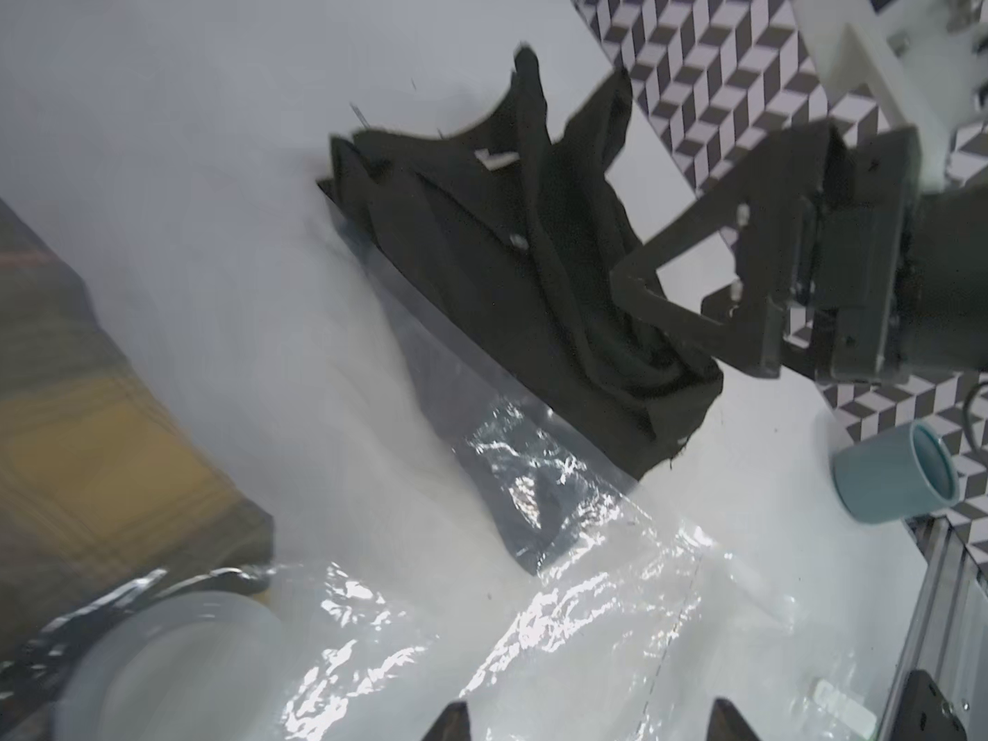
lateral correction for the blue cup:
Right by 292 millimeters
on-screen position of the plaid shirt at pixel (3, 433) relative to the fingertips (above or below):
Above
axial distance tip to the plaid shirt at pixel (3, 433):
52 millimeters
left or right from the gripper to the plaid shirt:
Left
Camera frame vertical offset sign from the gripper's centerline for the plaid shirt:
Up
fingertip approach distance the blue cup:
276 millimeters
